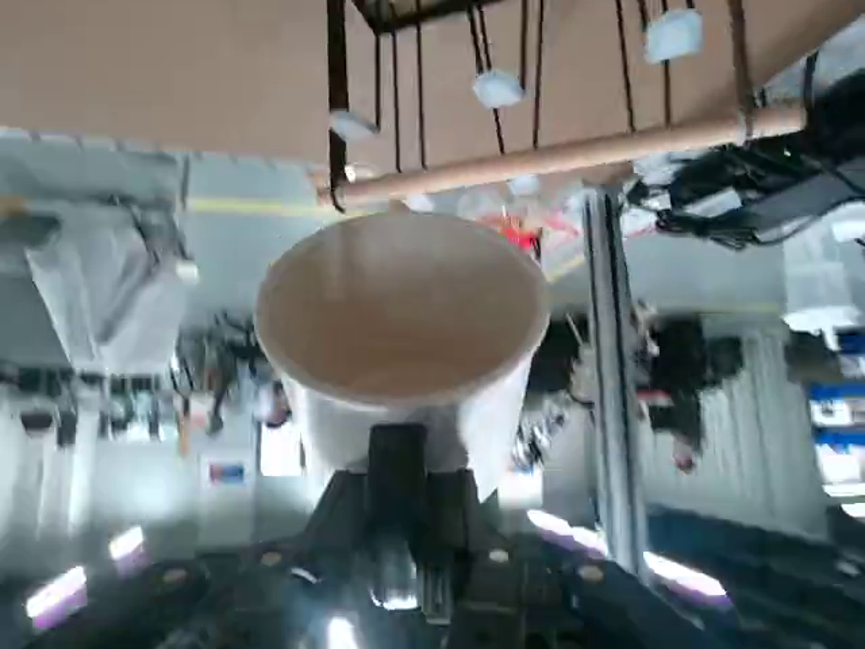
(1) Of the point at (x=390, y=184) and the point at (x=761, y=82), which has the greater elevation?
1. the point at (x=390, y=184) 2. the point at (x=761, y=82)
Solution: 1
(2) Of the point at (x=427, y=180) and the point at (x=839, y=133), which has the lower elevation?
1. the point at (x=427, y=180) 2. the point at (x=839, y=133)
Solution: 2
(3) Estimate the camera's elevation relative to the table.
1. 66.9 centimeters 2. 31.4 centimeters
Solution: 2
